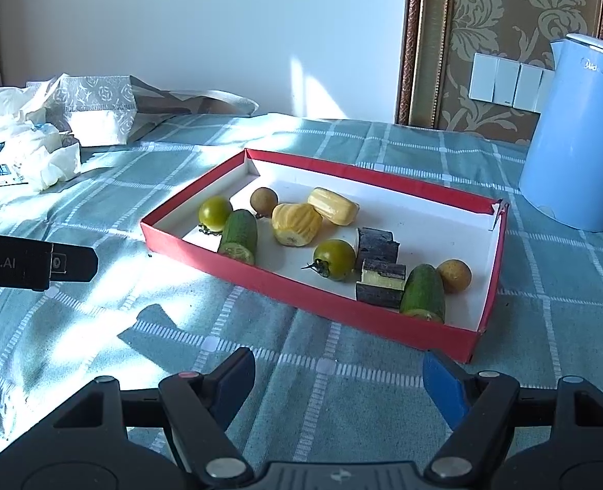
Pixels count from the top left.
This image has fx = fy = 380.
What's the camera's distance to the point at column 380, row 456? Roughly is fine. -> Approximately 0.20 meters
How far is the point at column 380, row 23 from where the picture was taken? Roughly is fine. -> Approximately 0.65 meters
Measure how much further back the point at column 434, row 56 is relative to the point at column 143, row 197. Roughly is fine. -> Approximately 0.14 meters
What distance is the point at column 28, row 97 from the camera at? Roughly is fine. -> Approximately 0.54 meters
What is the distance between the camera and the point at column 464, row 446? Roughly is fine. -> Approximately 0.06 meters
Tell me how far into the scene the point at column 99, row 403 sits, measured from the camera. Roughly is fine. -> Approximately 0.08 meters
